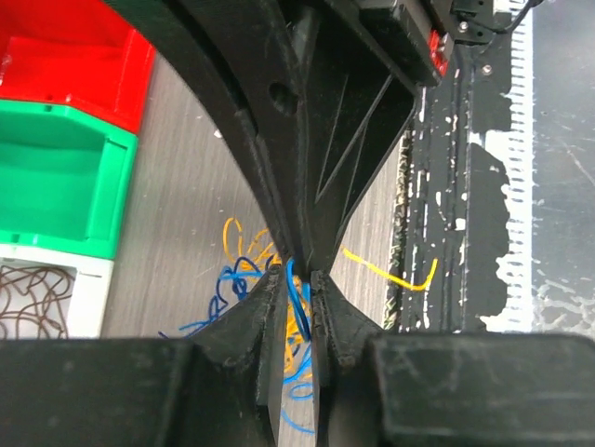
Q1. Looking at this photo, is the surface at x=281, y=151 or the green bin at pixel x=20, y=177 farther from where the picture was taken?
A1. The green bin at pixel x=20, y=177.

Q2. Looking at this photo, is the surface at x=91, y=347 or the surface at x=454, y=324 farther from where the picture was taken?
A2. The surface at x=454, y=324.

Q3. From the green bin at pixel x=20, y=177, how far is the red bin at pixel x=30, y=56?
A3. Approximately 13.6 centimetres.

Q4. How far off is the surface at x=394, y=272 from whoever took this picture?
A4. Approximately 39.4 centimetres.

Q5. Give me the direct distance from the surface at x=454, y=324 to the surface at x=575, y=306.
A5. Approximately 12.2 centimetres.

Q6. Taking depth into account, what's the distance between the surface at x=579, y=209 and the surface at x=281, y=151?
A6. Approximately 41.4 centimetres.

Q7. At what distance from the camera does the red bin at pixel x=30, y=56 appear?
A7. Approximately 43.2 centimetres.

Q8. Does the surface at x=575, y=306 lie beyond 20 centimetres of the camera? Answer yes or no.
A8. Yes.

